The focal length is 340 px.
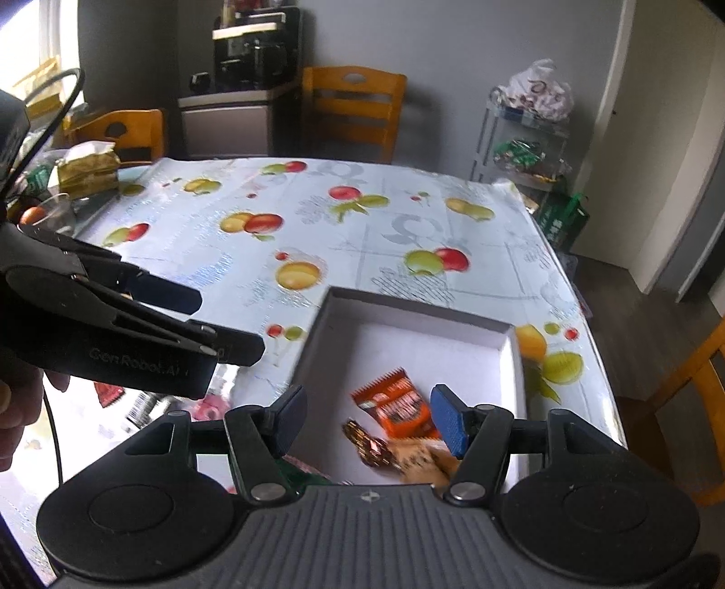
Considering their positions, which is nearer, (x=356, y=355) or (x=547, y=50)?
(x=356, y=355)

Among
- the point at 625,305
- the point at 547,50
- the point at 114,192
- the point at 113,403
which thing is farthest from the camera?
the point at 625,305

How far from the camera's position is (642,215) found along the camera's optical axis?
1579mm

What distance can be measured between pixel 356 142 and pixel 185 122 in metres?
0.730

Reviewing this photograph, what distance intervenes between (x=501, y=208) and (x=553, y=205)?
1.002 metres

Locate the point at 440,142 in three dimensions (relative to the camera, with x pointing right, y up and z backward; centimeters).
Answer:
(31.7, 76.4, -137.0)

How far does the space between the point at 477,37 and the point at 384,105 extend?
0.520 m

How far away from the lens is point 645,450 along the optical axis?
592mm

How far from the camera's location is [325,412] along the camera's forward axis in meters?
0.283

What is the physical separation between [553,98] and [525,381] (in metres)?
1.196

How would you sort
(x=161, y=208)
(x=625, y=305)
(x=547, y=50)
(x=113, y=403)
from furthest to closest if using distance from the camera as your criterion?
(x=625, y=305) > (x=547, y=50) > (x=161, y=208) > (x=113, y=403)

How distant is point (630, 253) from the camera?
179.9cm

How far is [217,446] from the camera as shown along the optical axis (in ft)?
0.267

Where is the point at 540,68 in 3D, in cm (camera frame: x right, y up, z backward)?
(65.0, 92.9, -91.5)

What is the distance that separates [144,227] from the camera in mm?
468

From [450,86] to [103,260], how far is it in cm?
147.9

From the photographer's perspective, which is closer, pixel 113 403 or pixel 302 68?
pixel 113 403

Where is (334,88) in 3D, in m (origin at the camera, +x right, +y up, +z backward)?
(-0.151, 0.927, -1.175)

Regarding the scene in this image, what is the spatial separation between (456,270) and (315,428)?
0.918 ft

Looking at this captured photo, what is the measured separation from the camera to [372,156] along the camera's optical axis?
4.435 feet

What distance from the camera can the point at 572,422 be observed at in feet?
0.250

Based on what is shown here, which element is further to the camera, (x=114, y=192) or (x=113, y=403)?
(x=114, y=192)

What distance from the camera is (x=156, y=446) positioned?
67mm
